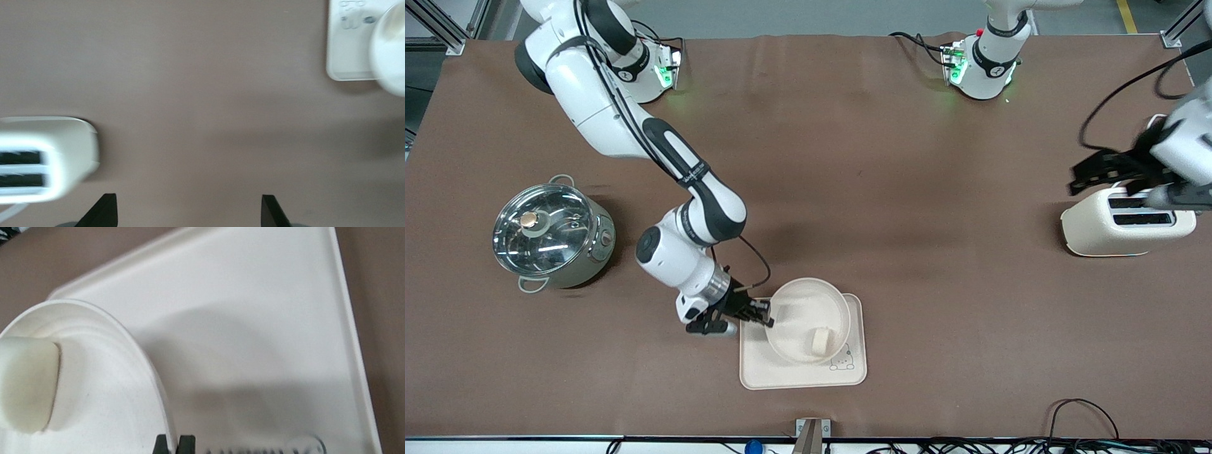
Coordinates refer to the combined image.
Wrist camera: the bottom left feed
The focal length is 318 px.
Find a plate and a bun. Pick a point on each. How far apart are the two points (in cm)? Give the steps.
Plate: pixel (104, 378), depth ≈ 20.4 cm
Bun: pixel (14, 384), depth ≈ 19.8 cm
Difference across the image ≈ 5.6 cm
Depth difference = 20.4 − 19.8 = 0.6 cm
Straight-line distance = √(difference across the image² + depth difference²) = √(5.6² + 0.6²) = 5.6 cm
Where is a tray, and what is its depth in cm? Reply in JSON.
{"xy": [260, 328], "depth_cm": 21.4}
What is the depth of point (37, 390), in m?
0.21
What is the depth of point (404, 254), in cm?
17.5
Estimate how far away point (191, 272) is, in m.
0.25
